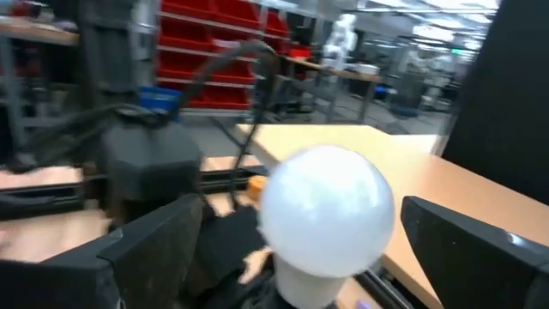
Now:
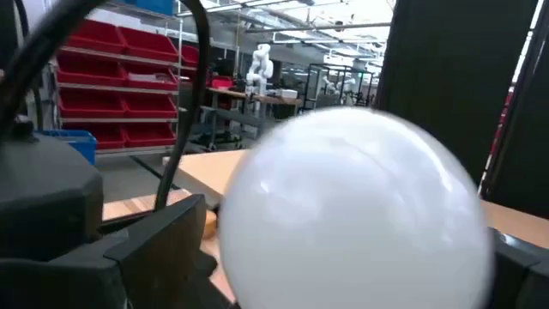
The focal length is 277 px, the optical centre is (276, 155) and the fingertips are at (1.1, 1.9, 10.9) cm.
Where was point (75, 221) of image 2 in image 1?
[191, 179]
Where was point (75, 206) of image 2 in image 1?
[190, 171]
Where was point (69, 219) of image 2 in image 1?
[187, 178]
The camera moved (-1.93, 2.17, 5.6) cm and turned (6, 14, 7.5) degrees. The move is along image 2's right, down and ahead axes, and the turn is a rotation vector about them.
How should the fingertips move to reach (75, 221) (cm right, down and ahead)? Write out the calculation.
Match in image 1: (191, 179)
Lens distortion: small, but the parallax is too slight for a reliable depth
Depth ≈ 11.7 cm
Right of the camera = (x − centre x) × depth ÷ focal length = (75 − 276) × 11.7 ÷ 277 = -8.5 cm
Down from the camera = (y − centre y) × depth ÷ focal length = (221 − 155) × 11.7 ÷ 277 = 2.8 cm
From the fingertips = (right, down, depth) − fingertips = (-8.5, 2.8, 11.7) − (1.1, 1.9, 10.9) = (-9.6, 0.9, 0.8) cm
Between the fingers? no
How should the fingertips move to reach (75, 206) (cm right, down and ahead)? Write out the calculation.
Match in image 1: (190, 171)
Lens distortion: small
With the camera's turn undone = (190, 171) rotated by (-6, -14, -7.5) degrees = (111, 222)
Parallax in x = 111 − 75 = 36 px
Pixels from centre = 111 − 276 = -165 px
Depth = (focal length × move right − pixels from centre × move ahead) ÷ parallax = (277 × (-1.93) − (-165) × 5.6) ÷ 36 = (-534.61 − (-924)) ÷ 36 = 389.39 ÷ 36 = 10.8 cm
Right of the camera = (x − centre x) × depth ÷ focal length = (75 − 276) × 10.8 ÷ 277 = -7.8 cm
Down from the camera = (y − centre y) × depth ÷ focal length = (206 − 155) × 10.8 ÷ 277 = 2.0 cm
From the fingertips = (right, down, depth) − fingertips = (-7.8, 2.0, 10.8) − (1.1, 1.9, 10.9) = (-8.9, 0.1, -0.1) cm
Between the fingers? no
